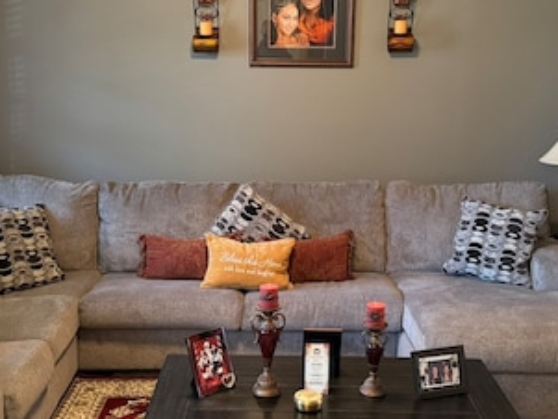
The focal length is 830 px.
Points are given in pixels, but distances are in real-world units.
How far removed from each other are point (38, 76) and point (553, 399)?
316 centimetres

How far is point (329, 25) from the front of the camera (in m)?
4.56

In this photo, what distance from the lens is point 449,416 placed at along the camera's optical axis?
2534 mm

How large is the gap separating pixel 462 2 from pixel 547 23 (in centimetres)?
49

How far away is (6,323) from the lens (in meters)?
3.42

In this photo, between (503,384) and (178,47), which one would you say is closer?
(503,384)

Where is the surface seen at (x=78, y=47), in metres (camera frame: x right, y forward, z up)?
(-1.10, 4.61, 0.89)

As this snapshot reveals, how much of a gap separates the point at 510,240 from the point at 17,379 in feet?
8.04

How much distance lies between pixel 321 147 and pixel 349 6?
0.79m

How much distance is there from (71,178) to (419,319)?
2228 mm

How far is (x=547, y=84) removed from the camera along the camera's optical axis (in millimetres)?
4651

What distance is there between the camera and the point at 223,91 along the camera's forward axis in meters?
4.65

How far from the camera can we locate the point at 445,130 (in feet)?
15.4

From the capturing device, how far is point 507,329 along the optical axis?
341 centimetres

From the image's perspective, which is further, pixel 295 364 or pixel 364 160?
pixel 364 160

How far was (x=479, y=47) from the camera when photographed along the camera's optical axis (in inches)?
181

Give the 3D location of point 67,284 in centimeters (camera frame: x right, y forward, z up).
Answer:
(-103, 402, -37)

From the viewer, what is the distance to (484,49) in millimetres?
4609

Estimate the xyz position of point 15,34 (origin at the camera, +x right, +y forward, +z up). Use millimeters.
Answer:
(-1449, 4601, 964)

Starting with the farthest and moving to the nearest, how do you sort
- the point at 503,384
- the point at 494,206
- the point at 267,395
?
1. the point at 494,206
2. the point at 503,384
3. the point at 267,395

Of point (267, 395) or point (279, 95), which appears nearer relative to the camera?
point (267, 395)

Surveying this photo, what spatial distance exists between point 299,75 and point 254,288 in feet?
4.31

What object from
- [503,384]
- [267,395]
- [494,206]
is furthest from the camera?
[494,206]
